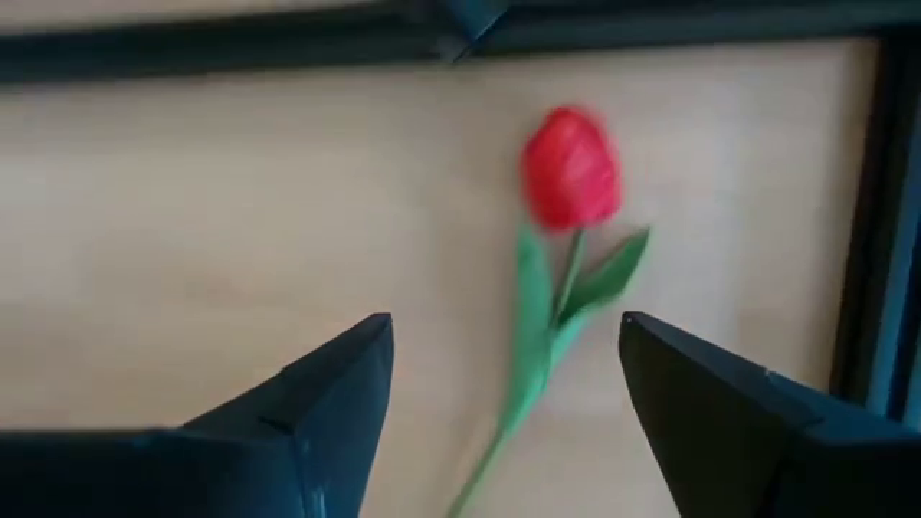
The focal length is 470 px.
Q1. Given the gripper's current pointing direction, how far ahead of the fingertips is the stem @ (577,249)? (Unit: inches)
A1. 4.2 inches

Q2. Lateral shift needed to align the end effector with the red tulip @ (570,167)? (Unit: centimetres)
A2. right by 3.5 centimetres

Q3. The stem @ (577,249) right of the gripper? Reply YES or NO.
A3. YES

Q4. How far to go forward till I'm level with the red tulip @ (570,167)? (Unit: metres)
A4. 0.097 metres

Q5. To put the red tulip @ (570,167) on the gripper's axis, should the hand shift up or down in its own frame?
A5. up

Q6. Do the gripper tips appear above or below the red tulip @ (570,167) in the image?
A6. below

